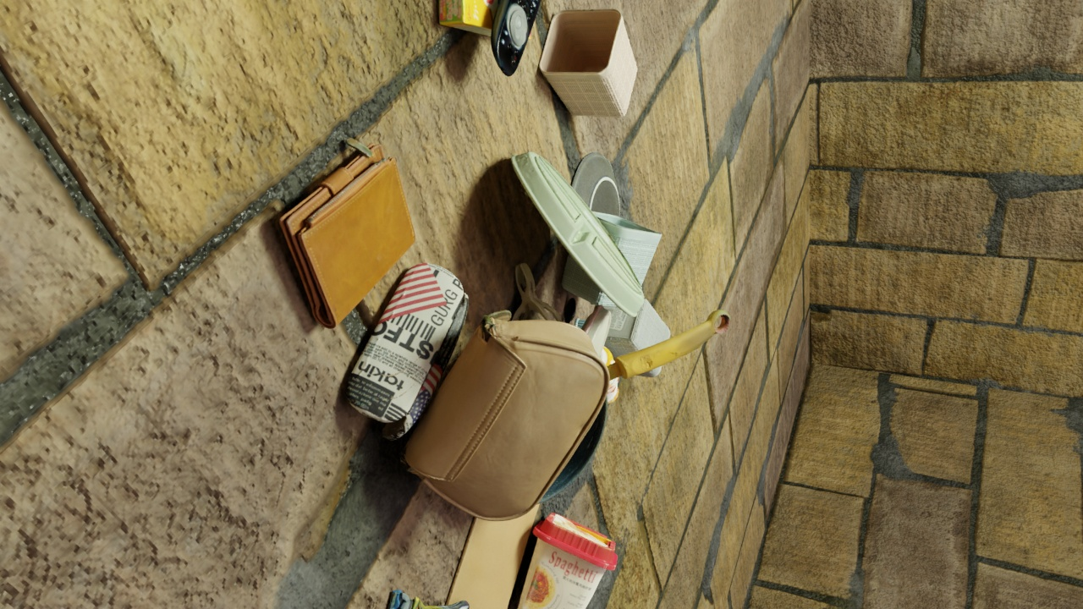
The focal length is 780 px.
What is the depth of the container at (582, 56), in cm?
96.6
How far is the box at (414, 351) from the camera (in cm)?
73.6
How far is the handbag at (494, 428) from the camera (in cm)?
74.4
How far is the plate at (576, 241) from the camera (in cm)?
88.3
